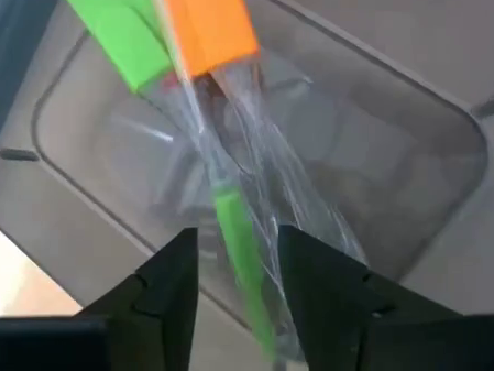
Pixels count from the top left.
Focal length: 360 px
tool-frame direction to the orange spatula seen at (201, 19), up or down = Up
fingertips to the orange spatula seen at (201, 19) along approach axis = 5.6 cm
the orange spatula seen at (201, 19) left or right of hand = Left
